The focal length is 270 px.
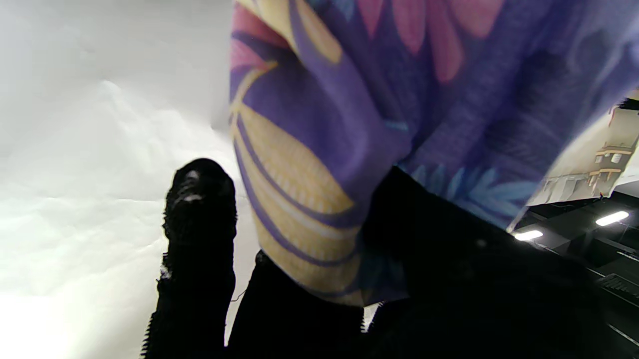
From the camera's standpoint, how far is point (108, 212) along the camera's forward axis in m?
0.551

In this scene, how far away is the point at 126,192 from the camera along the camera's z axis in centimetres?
55.4

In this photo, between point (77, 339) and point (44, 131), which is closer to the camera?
point (44, 131)

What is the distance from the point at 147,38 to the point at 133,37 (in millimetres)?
22

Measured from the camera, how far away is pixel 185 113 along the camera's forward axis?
1.813ft

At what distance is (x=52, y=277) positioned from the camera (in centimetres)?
53.0

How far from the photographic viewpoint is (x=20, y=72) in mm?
400

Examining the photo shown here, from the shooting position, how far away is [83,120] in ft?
1.505

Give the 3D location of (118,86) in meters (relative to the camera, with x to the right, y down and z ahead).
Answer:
(-0.338, -0.168, 0.471)

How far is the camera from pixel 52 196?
1.562 feet

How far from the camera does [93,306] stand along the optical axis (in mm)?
609

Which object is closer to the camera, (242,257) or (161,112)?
(161,112)

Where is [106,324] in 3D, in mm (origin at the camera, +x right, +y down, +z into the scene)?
(-494, 342, 644)

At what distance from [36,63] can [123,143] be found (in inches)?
6.45

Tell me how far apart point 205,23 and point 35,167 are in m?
0.391

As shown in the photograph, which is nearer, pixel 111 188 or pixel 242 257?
pixel 111 188

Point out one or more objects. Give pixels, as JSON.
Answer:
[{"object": "pillowcase", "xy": [379, 114]}]

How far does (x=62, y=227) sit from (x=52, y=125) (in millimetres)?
195
